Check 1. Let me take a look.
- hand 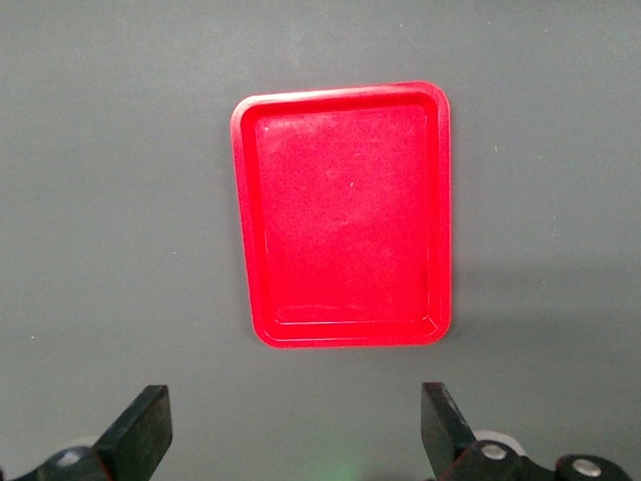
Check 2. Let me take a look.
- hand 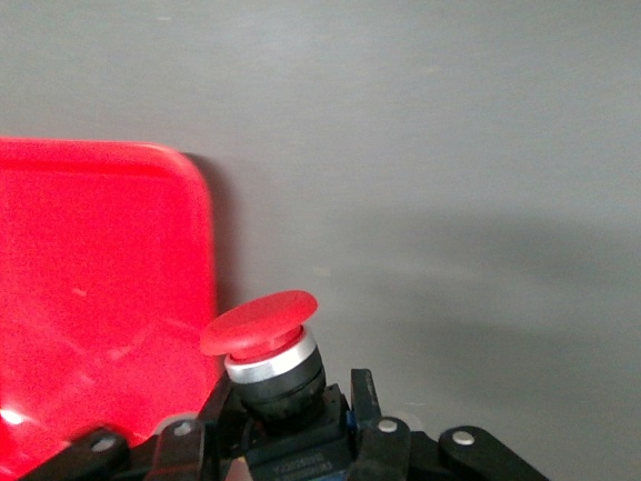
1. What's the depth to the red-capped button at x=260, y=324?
It's roughly 12.5 cm from the lens.
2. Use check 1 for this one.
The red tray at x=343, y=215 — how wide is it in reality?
About 27.1 cm across.
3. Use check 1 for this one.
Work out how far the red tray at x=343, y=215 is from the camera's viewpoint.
Somewhere near 57.1 cm.
